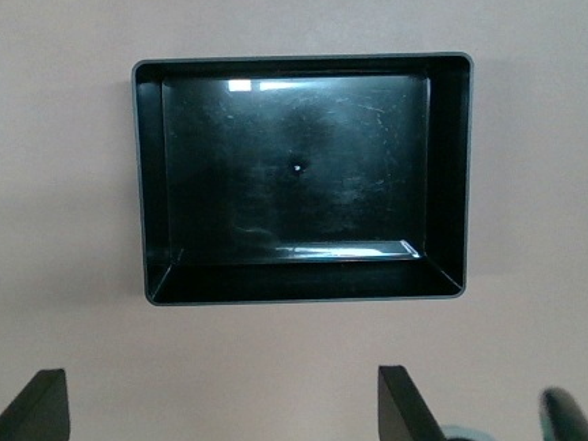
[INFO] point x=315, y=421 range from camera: 682 millimetres
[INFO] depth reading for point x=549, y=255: 652 millimetres
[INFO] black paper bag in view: no
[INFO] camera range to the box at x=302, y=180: 614 millimetres
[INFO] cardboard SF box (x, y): can't see any cardboard SF box
